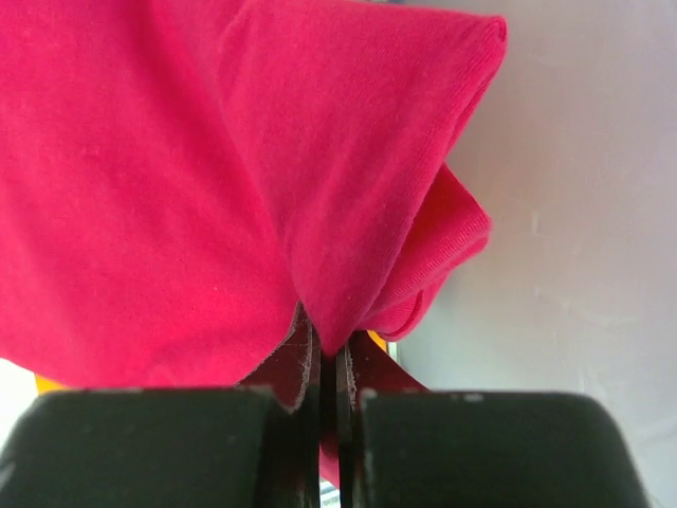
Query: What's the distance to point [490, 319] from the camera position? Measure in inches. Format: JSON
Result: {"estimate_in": 11.6}
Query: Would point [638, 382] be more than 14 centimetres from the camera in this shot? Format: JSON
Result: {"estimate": true}
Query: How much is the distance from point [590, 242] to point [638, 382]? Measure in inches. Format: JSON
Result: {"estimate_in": 2.8}
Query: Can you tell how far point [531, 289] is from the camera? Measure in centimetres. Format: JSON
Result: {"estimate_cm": 25.1}
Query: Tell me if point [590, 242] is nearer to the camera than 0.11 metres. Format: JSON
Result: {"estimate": false}
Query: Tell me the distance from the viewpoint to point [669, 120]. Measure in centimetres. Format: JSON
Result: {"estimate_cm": 16.1}
